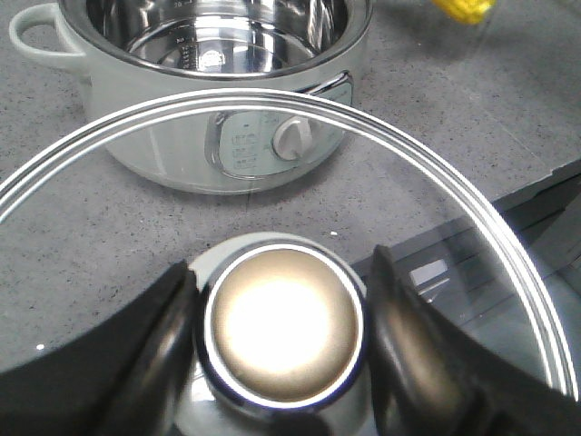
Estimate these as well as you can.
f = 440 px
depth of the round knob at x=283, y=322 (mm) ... 105
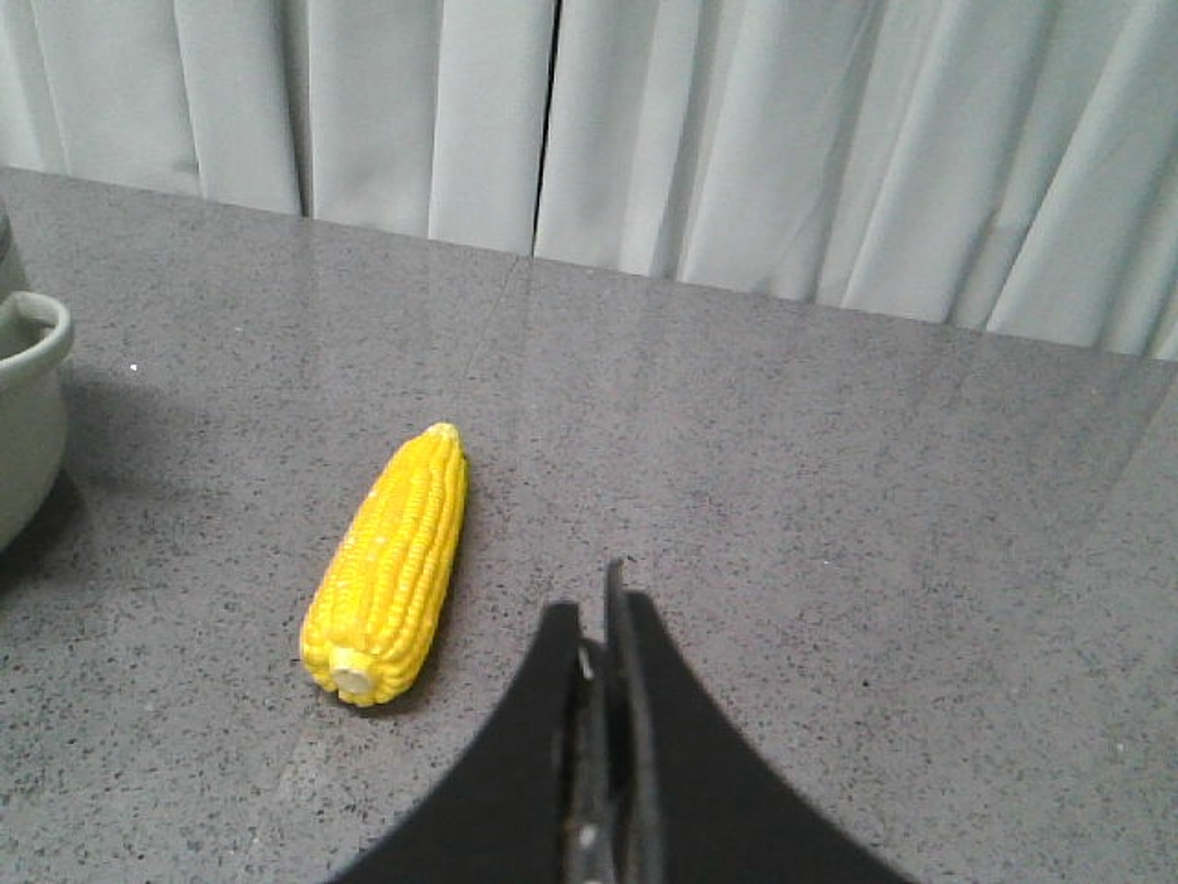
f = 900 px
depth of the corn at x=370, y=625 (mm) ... 357
